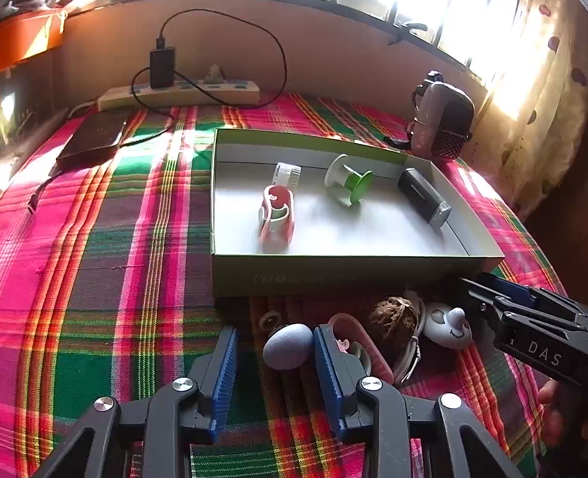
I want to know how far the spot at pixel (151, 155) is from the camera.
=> 0.230 meters
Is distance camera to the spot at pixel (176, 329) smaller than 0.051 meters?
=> no
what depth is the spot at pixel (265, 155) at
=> 0.240 meters
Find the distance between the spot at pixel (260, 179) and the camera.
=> 0.227 meters
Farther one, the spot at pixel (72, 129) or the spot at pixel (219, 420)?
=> the spot at pixel (72, 129)
